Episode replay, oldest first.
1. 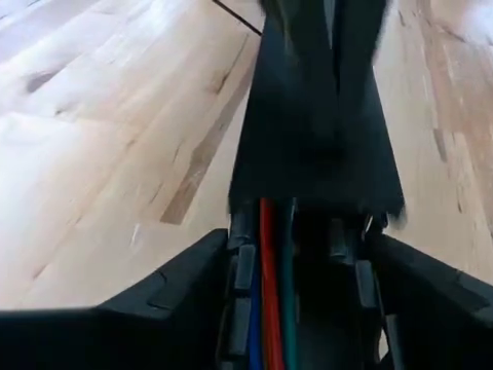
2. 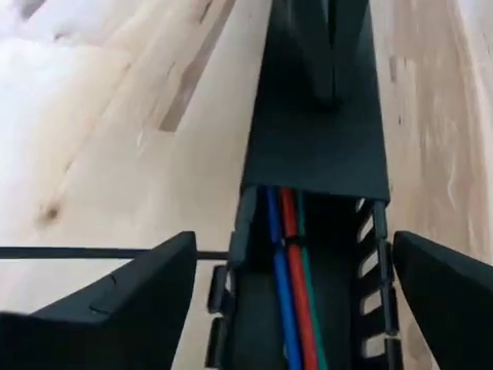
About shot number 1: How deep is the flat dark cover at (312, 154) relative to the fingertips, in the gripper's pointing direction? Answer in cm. 0.7cm from the fingertips.
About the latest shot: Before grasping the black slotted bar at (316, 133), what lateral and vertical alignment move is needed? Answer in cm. The offset is 0.9cm to the right and 3.1cm up.
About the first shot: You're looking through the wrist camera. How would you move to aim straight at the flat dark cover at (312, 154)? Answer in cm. 0.4cm to the right and 2.9cm up should do it.
